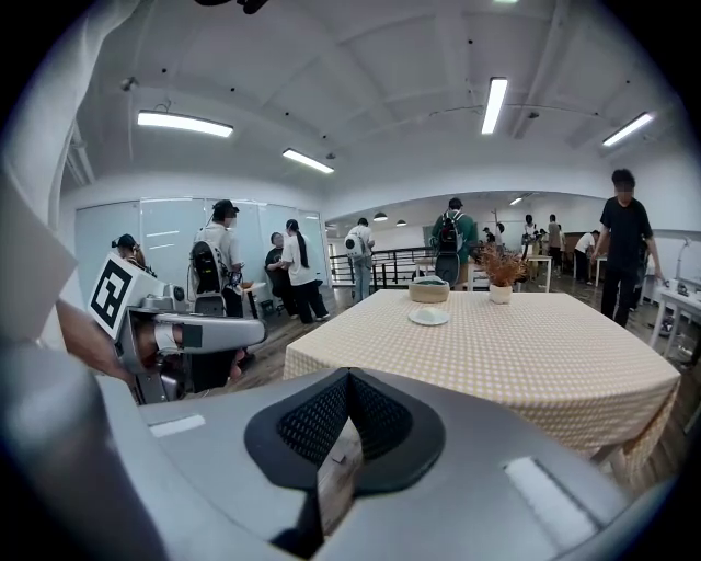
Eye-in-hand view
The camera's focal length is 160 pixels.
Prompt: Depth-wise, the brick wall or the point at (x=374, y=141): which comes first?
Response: not visible

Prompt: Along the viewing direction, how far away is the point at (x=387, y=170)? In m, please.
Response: 3.47

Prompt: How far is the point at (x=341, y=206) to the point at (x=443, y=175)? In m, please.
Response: 2.63

